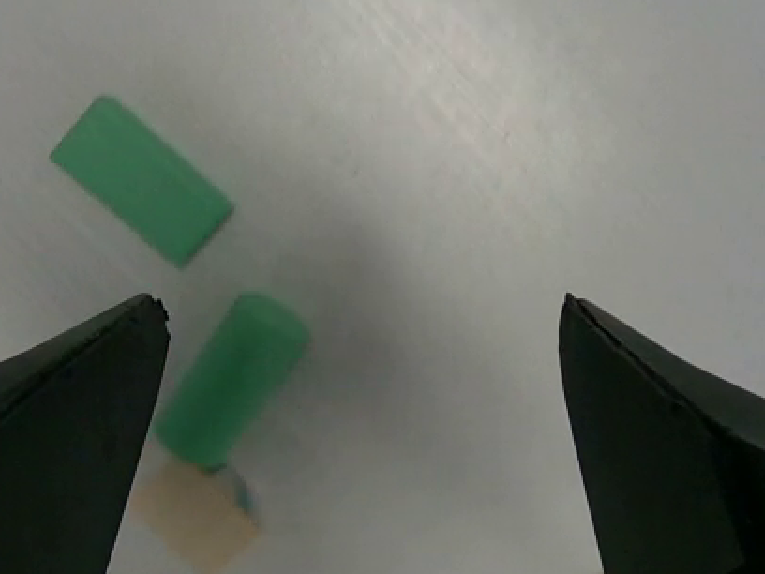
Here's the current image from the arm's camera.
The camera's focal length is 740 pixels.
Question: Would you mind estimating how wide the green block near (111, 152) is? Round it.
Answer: 0.03 m, roughly.

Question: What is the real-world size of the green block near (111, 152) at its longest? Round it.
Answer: About 0.06 m.

